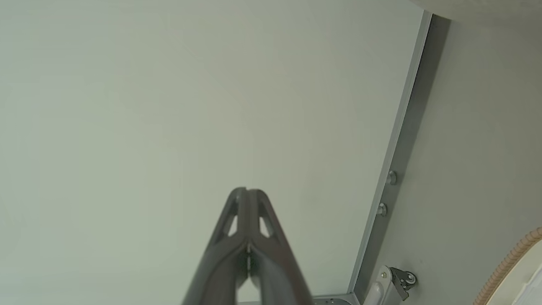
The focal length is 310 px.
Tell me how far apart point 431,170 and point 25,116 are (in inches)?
34.51

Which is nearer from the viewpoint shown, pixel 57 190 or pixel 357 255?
pixel 57 190

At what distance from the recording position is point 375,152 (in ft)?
2.45

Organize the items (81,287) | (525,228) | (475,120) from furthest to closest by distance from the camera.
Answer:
(81,287)
(475,120)
(525,228)

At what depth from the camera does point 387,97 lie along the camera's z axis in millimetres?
692

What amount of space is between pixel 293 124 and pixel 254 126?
86 millimetres

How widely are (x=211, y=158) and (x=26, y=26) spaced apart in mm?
428

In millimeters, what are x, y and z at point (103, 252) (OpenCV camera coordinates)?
(-429, 257, 720)

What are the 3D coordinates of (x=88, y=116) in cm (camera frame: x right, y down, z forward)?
(-37.2, -7.6, 58.9)

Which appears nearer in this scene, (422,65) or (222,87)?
(222,87)

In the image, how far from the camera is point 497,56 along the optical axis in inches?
22.08

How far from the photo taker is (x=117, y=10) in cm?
53.1

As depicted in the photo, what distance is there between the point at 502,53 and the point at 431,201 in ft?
1.06

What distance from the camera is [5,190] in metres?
0.61

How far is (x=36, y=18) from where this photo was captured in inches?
19.93

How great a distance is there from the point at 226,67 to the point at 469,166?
1.663 feet

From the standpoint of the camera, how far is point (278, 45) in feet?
1.99

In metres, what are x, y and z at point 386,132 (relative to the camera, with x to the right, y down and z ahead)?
(0.263, -0.045, 0.729)

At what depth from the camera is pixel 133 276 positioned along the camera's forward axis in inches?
30.33

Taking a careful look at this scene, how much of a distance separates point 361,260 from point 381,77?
20.50 inches

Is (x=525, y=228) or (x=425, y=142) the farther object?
(x=425, y=142)

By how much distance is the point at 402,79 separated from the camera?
2.233ft

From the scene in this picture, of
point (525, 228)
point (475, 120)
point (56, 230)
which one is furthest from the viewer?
point (56, 230)
